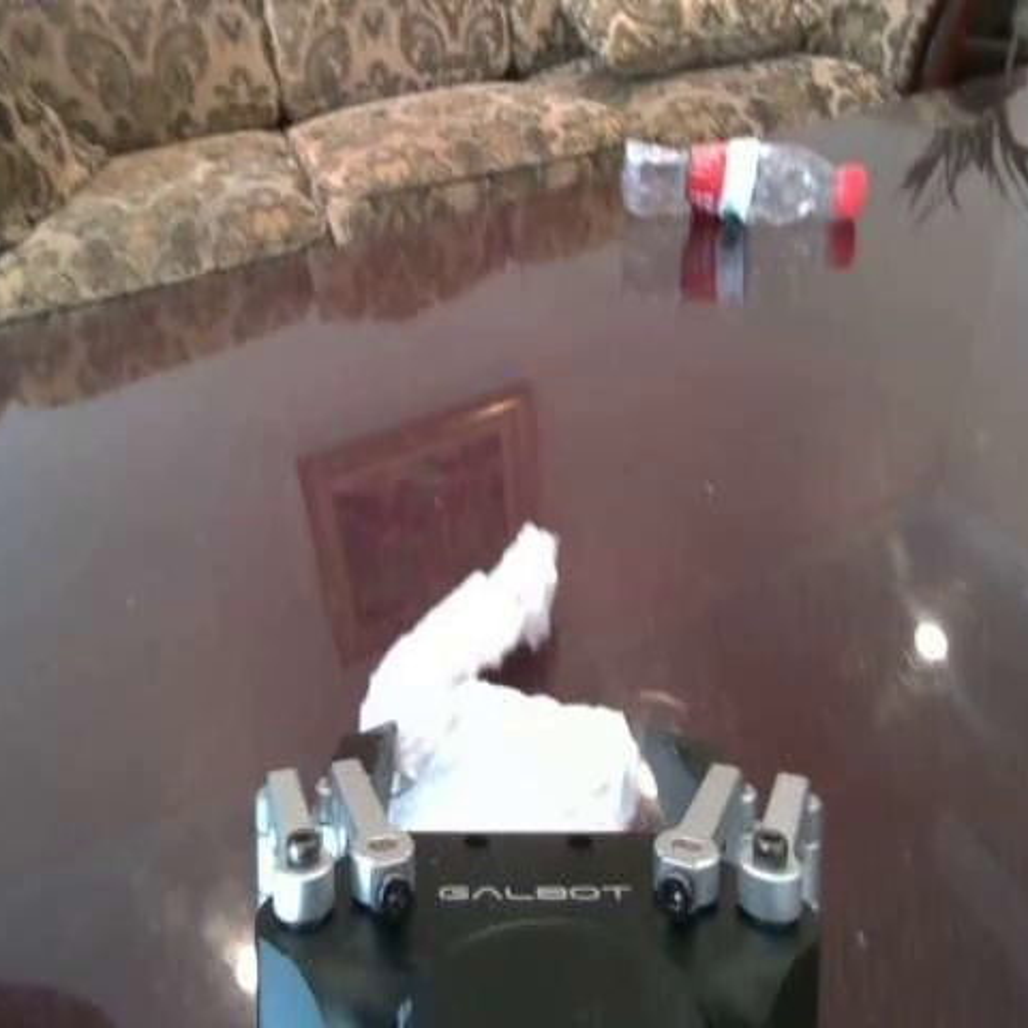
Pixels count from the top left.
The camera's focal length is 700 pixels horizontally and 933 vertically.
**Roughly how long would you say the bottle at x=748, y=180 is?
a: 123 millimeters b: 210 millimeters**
b

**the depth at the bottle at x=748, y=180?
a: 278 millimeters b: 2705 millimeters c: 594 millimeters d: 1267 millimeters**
c

